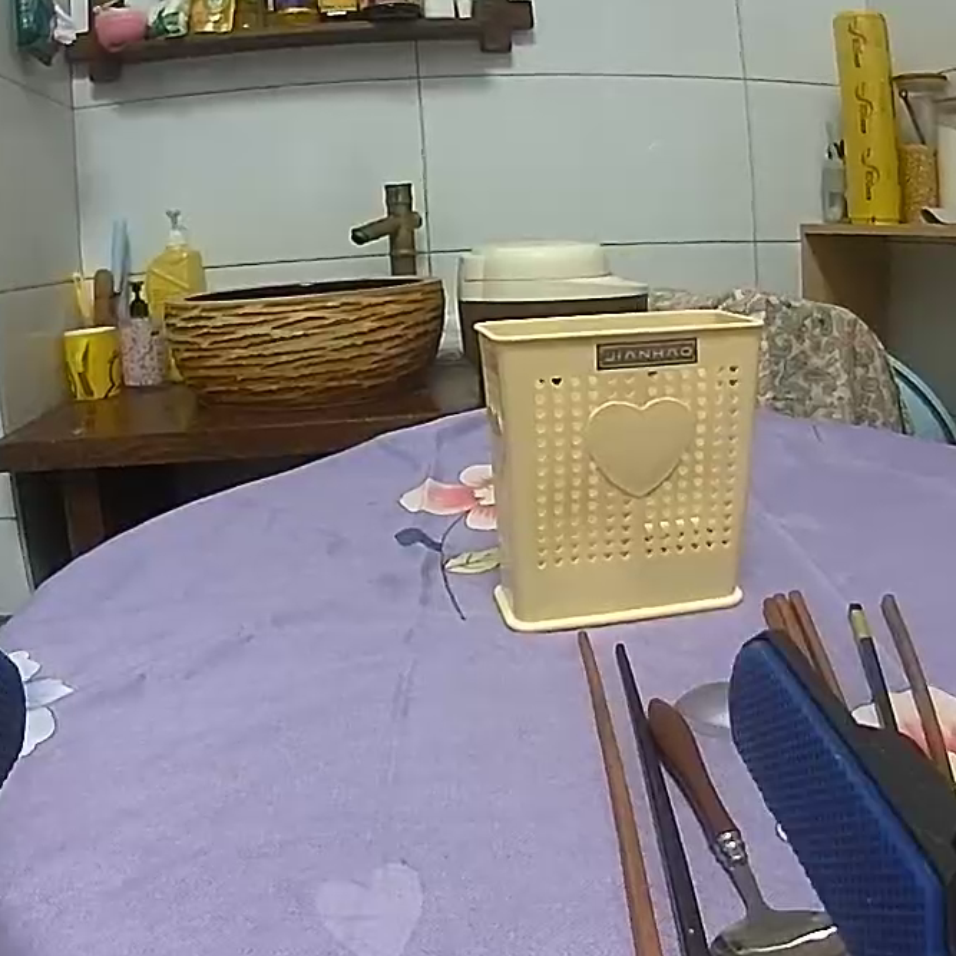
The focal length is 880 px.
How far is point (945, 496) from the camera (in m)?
0.546
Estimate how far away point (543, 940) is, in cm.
22.7
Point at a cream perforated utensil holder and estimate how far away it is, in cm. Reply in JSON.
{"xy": [625, 419], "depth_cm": 41.8}
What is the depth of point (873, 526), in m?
0.517
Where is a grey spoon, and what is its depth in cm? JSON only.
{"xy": [776, 942], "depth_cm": 19.1}
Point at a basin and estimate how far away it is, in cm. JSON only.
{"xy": [330, 341], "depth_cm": 105.0}
